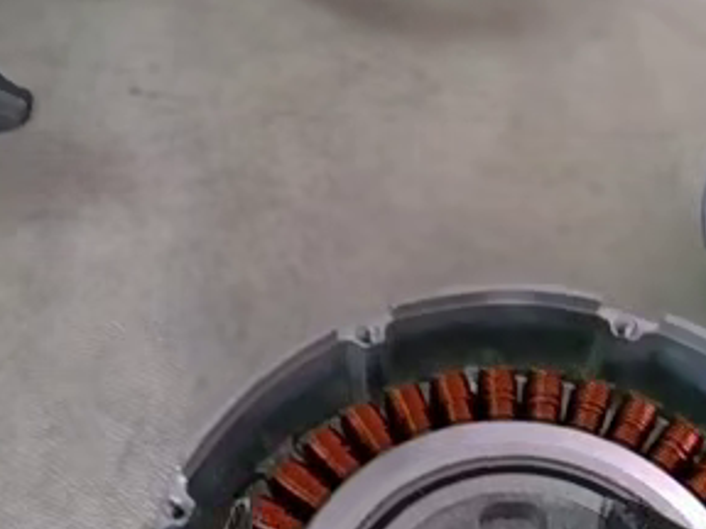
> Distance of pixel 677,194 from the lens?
about 16.7 centimeters
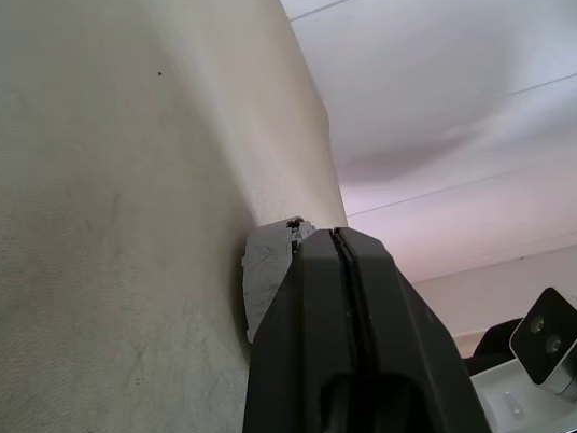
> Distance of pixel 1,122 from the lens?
about 8.2 centimeters
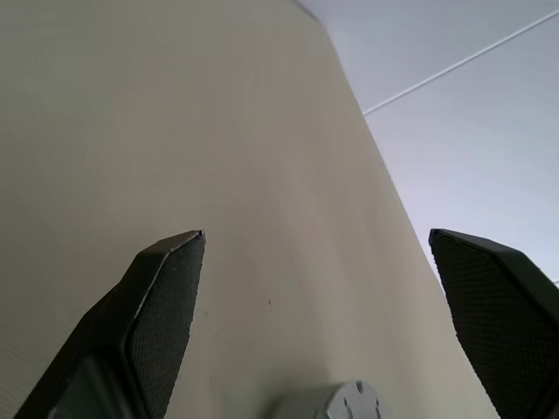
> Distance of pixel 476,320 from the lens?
about 7.9 centimeters
